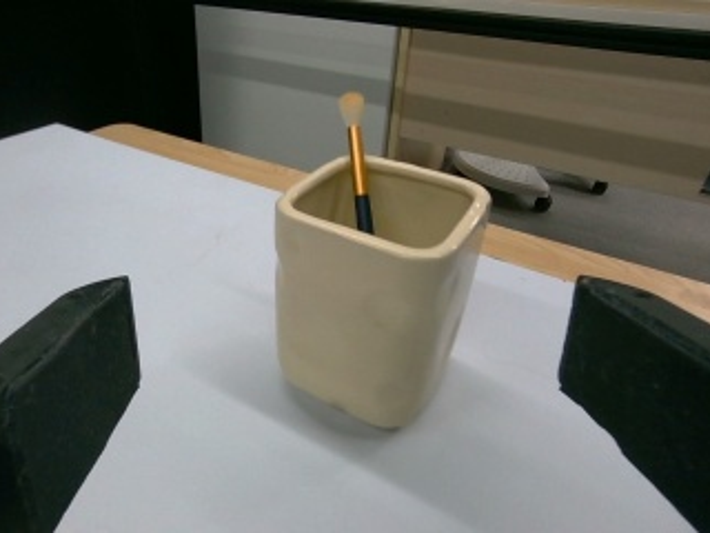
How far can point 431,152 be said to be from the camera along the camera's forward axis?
71.88 inches

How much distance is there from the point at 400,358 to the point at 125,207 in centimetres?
31.6

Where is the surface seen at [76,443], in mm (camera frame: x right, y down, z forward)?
(-42, 27, 68)

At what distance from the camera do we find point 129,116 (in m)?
1.503

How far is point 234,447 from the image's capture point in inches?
8.87

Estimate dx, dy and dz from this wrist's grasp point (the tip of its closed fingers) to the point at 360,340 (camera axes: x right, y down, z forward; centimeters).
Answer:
(0.4, 2.5, 9.6)

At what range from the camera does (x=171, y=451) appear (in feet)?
0.720

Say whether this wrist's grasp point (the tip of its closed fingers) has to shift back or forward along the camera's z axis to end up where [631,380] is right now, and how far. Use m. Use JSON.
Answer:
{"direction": "back", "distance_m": 0.036}

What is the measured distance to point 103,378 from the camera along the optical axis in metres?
0.076

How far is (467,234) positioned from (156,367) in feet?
0.599

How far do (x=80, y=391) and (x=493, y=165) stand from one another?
1.922 metres

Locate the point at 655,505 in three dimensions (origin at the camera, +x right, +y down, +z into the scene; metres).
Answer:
(0.131, 0.104, 0.224)

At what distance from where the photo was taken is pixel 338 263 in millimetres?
194

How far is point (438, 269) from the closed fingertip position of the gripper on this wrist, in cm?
7.8

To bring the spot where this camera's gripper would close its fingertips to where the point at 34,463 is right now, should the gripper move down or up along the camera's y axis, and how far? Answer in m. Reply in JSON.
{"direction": "down", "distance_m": 0.019}

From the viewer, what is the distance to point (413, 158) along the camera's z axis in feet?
5.530

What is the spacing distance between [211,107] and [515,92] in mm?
1068

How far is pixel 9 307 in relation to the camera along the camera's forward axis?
292 mm

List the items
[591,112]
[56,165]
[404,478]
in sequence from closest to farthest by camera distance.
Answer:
[404,478] < [56,165] < [591,112]

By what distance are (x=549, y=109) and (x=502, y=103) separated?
118mm

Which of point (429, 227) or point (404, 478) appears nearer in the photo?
point (404, 478)

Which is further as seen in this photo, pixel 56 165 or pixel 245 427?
pixel 56 165

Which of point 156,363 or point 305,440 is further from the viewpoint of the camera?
point 156,363

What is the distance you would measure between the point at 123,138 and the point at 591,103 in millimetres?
1105

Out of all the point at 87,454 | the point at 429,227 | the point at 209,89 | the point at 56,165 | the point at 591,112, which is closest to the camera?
the point at 87,454

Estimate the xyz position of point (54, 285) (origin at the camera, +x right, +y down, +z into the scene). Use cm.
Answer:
(-20.8, 1.3, 31.4)

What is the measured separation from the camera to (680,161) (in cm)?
120.8
